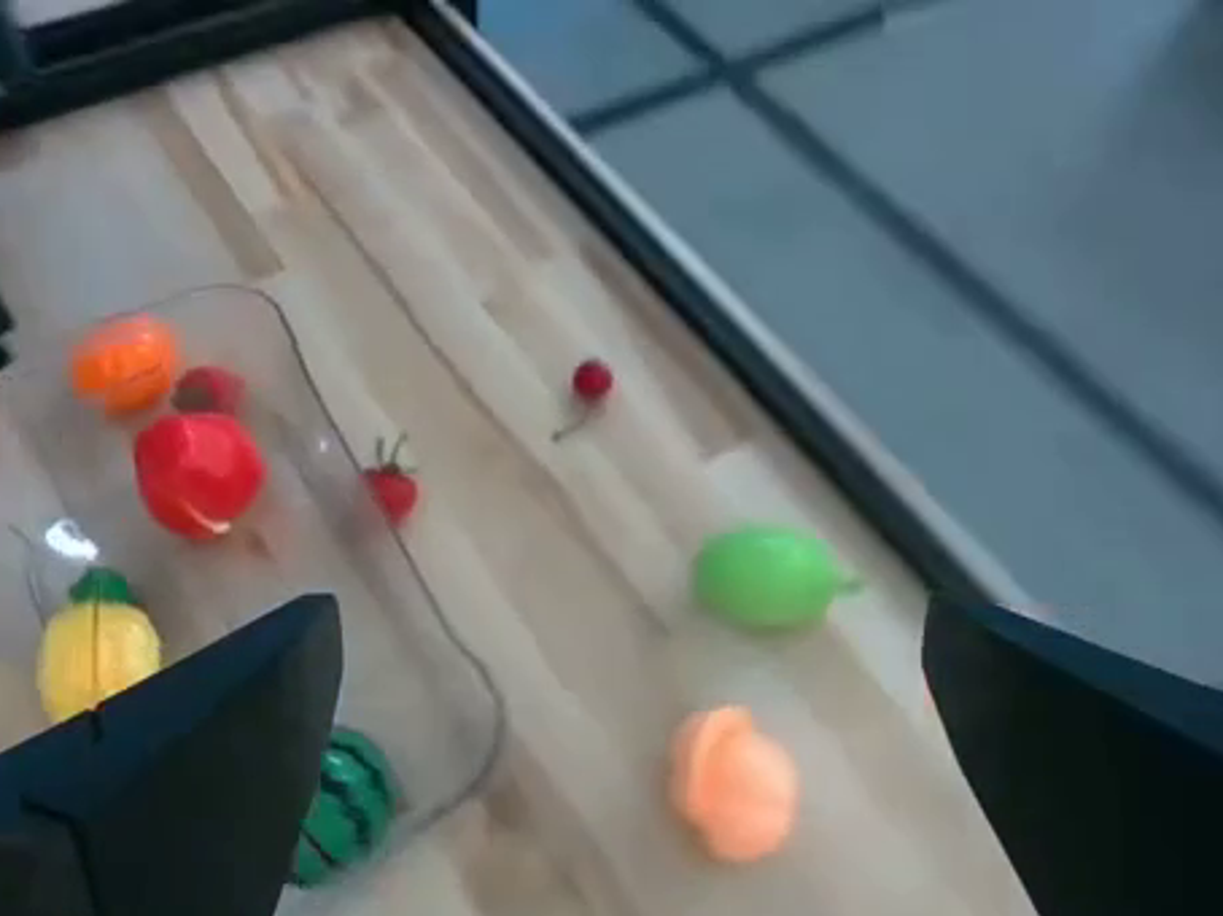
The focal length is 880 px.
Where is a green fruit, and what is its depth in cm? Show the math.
Pixel: (769, 577)
Edges: (693, 579), (844, 579)
Size in the image = 844 - 693 = 151 px
True size ≈ 7.2 cm
Depth = focal length · true size / size in the image = 880 · 7.2 / 151 = 42.0 cm
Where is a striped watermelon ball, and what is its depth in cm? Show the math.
Pixel: (348, 820)
Edges: (331, 876), (371, 741)
Size in the image = √((371 - 331)² + (876 - 741)²) = 141 px
True size ≈ 5.1 cm
Depth = focal length · true size / size in the image = 880 · 5.1 / 141 = 31.8 cm
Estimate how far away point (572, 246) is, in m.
0.564
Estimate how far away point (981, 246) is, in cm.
183.3
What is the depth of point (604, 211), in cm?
56.8
